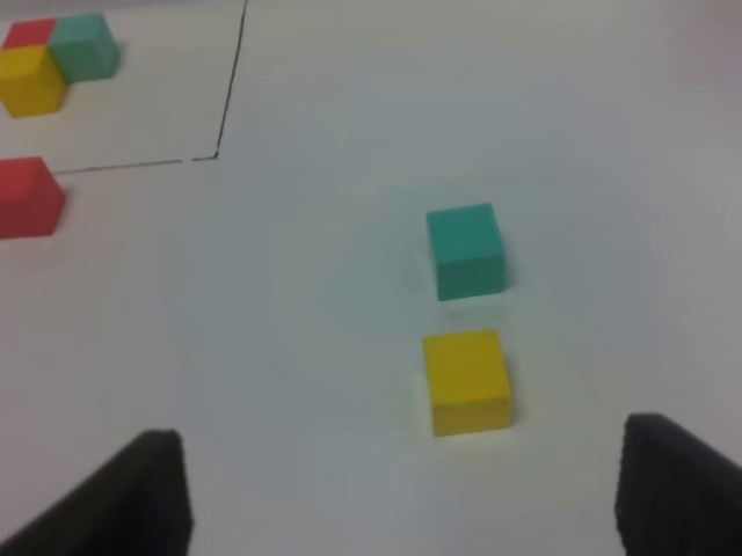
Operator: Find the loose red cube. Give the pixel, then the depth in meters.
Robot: (29, 197), 0.441 m
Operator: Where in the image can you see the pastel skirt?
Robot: not found
